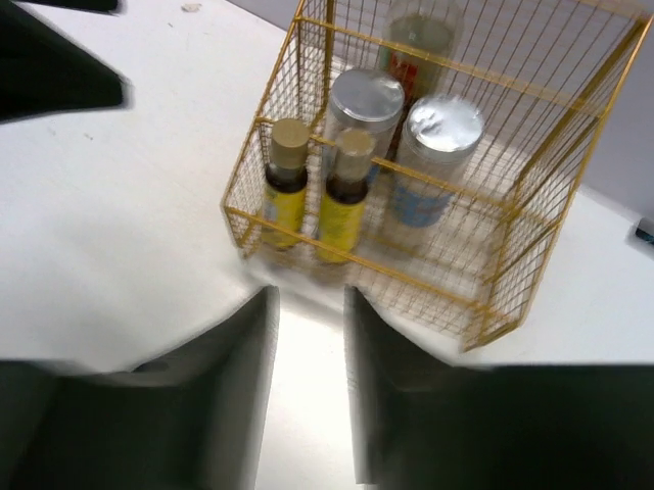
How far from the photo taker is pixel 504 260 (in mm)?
421

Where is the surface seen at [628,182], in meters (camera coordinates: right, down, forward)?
(0.357, -0.082, 0.468)

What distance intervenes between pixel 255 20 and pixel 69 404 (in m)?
0.712

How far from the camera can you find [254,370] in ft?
0.334

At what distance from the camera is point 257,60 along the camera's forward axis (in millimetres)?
590

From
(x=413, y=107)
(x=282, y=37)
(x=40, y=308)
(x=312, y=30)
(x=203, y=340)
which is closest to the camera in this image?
(x=203, y=340)

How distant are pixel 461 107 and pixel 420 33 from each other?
0.069 m

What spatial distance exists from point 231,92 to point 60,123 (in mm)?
228

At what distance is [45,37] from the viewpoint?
5.85 inches

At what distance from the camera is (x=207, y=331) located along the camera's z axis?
100mm

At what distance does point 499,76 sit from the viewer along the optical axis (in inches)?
18.31

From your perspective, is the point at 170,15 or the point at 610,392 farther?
the point at 170,15

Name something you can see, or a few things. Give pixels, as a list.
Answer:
- rack (511, 255)

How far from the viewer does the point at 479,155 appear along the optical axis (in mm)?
521

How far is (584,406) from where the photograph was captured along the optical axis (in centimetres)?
3.2

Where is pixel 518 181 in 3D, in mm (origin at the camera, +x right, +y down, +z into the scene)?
(226, -83, 470)

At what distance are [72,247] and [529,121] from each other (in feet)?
1.821

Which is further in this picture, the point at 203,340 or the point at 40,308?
the point at 40,308
